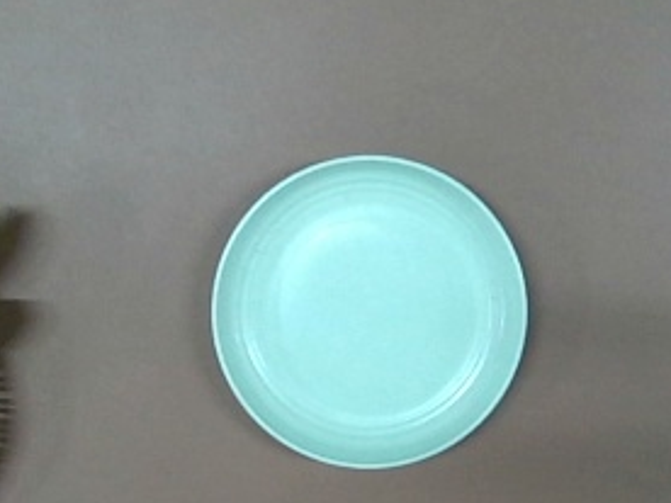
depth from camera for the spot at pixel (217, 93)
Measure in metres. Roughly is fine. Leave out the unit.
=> 0.61
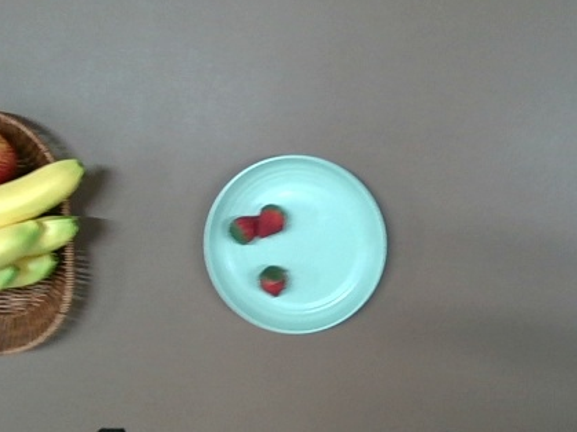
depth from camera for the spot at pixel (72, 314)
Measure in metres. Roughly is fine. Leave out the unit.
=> 0.64
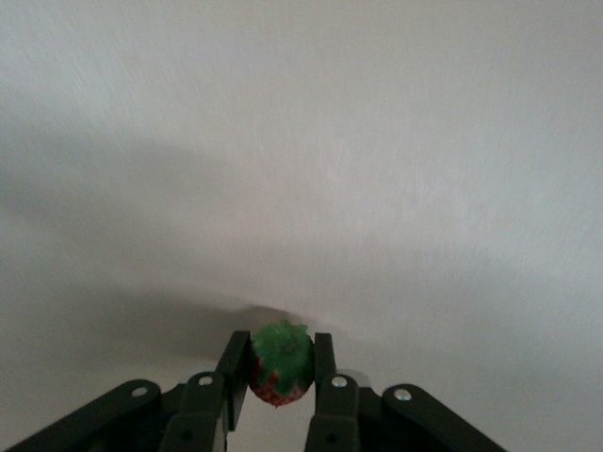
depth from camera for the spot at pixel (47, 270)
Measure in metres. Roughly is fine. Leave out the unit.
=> 0.15
